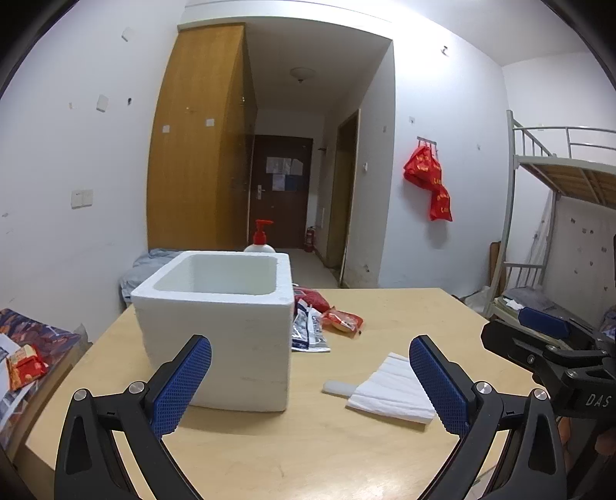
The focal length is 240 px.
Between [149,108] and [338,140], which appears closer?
[149,108]

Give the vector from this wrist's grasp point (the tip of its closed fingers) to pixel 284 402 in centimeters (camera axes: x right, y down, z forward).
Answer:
(-3.0, 12.9, 12.5)

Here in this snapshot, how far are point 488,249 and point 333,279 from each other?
1896mm

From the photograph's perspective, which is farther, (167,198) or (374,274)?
(374,274)

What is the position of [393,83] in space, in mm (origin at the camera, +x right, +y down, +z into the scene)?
(683, -1496, 1401)

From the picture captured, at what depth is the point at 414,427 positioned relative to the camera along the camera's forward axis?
9.23 inches

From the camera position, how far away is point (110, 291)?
1.045 metres

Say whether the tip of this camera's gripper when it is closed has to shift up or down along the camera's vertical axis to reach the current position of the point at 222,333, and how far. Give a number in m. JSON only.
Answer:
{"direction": "down", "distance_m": 0.029}

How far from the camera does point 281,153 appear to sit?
12.535ft

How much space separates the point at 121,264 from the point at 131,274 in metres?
0.101

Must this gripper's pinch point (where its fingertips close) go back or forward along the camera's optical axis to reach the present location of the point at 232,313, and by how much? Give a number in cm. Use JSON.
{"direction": "forward", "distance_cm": 7.8}

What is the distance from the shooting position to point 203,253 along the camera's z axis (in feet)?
1.146

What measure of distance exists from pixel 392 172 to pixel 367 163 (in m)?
0.514

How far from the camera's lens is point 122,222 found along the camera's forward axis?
3.786ft

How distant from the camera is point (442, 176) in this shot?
5.445ft

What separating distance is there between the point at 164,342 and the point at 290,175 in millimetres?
4134

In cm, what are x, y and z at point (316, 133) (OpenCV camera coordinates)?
(12.4, -241.9, 378.6)

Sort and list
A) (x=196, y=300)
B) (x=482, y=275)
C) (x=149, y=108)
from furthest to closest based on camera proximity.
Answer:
1. (x=482, y=275)
2. (x=149, y=108)
3. (x=196, y=300)

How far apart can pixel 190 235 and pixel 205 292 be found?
1.468m

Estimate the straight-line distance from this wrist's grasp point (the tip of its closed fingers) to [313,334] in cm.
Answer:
30.2

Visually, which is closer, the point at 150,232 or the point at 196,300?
the point at 196,300

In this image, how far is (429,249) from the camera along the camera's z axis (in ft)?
6.029

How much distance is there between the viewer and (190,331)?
21.0 cm

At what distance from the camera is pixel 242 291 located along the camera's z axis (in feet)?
1.211

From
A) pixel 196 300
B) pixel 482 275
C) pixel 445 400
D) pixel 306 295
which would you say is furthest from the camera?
pixel 482 275

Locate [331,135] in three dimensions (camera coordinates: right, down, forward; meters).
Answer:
(0.340, -2.058, 3.259)
